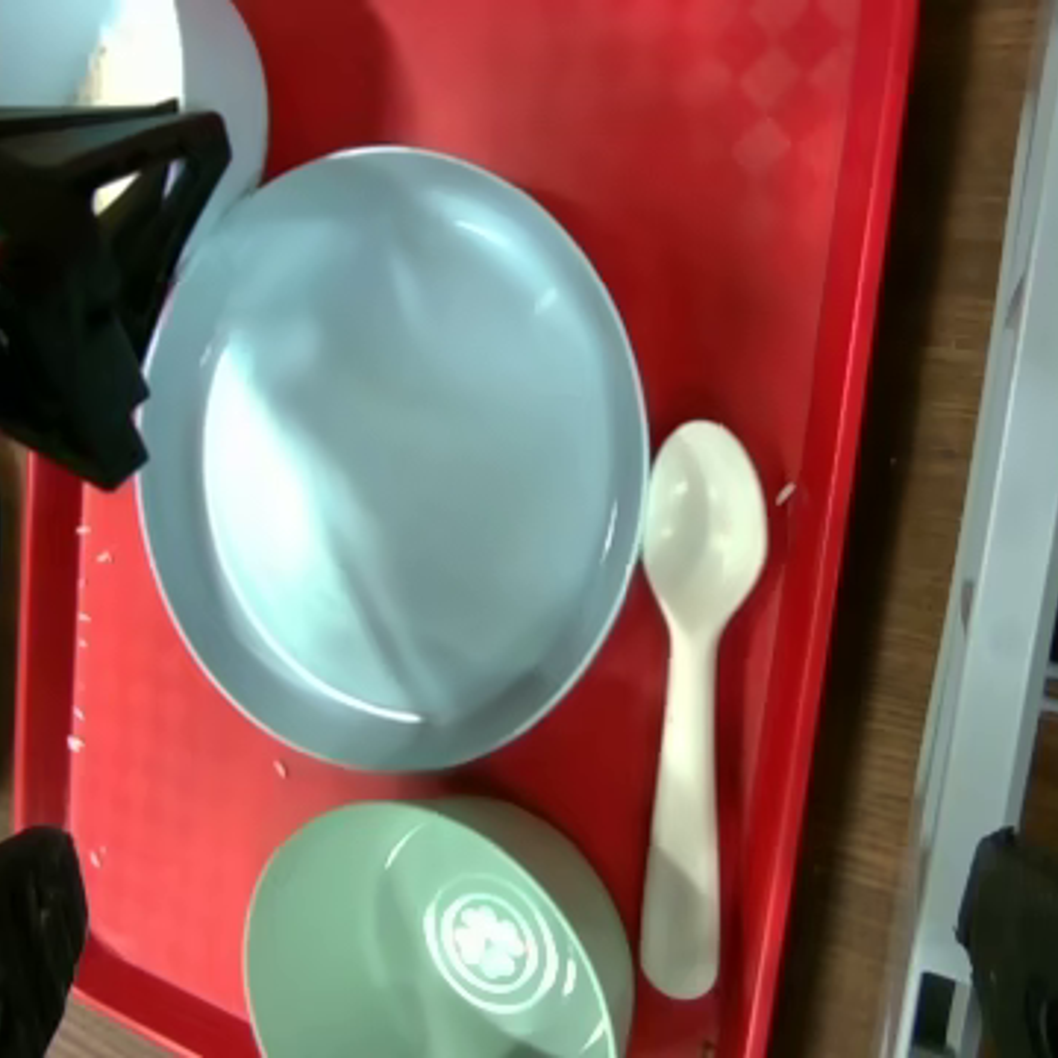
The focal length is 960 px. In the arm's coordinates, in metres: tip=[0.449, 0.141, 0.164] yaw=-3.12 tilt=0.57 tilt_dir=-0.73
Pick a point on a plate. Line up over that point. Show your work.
Plate: at (398, 436)
Where the gripper would land: (794, 640)
Error right in the image ≈ -0.124 m
Error up in the image ≈ 0.053 m
Image right, in the arm's axes = (cos(yaw), sin(yaw)) = (cos(-3.12), sin(-3.12)) = (-1.000, -0.022)
Image up, in the arm's axes = (-sin(yaw), cos(yaw)) = (0.022, -1.000)
Move = error right × image right + error up × image up = -0.124 × (-1.000, -0.022) + 0.053 × (0.022, -1.000) = (0.125, -0.050) m
Target = tip + move = (0.449, 0.141) + (0.125, -0.050) = (0.574, 0.091) m
Distance to move = √(0.125² + (-0.050)²) = 0.135 m
Lined up already (within 0.02 m)? 0.135 ≥ 0.02, so no
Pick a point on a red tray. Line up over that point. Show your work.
Red tray: at (692, 119)
Where the gripper would land: (794, 640)
Error right in the image ≈ -0.031 m
Error up in the image ≈ 0.136 m
Image right, in the arm's axes = (cos(yaw), sin(yaw)) = (cos(-3.12), sin(-3.12)) = (-1.000, -0.022)
Image up, in the arm's axes = (-sin(yaw), cos(yaw)) = (0.022, -1.000)
Move = error right × image right + error up × image up = -0.031 × (-1.000, -0.022) + 0.136 × (0.022, -1.000) = (0.034, -0.135) m
Target = tip + move = (0.449, 0.141) + (0.034, -0.135) = (0.483, 0.006) m
Distance to move = √(0.034² + (-0.135)²) = 0.139 m
Lined up already (within 0.02 m)? 0.139 ≥ 0.02, so no
